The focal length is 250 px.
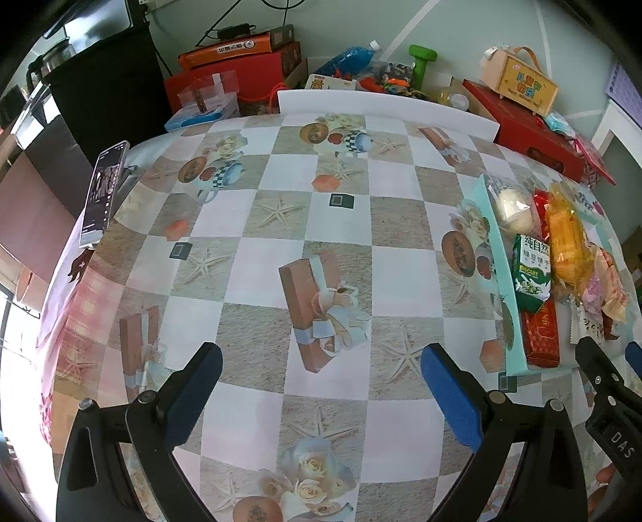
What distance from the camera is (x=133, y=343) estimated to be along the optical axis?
177 mm

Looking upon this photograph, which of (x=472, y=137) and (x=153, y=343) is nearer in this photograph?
(x=153, y=343)

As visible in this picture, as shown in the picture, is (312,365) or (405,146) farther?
(405,146)

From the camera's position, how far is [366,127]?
305mm

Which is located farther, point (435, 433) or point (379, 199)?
point (379, 199)

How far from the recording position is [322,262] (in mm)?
213

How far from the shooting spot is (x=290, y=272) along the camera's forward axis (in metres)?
0.21

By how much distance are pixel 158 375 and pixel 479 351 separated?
0.28 metres

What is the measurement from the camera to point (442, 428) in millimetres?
145

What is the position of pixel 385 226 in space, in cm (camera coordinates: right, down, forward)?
(6.3, -4.8, 23.0)

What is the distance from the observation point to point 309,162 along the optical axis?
0.901ft

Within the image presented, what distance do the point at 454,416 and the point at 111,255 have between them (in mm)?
310

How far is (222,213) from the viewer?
0.795 ft

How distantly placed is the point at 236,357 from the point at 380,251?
0.15 m

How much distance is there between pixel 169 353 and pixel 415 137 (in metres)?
0.40

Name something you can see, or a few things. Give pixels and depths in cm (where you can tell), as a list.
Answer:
- tray [496,257]: 20.3 cm
- red pack [541,334]
- phone [102,192]
- white board [384,107]: 32.8 cm

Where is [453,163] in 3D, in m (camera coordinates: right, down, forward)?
(0.182, -0.154, 0.277)

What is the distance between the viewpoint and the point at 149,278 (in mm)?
207
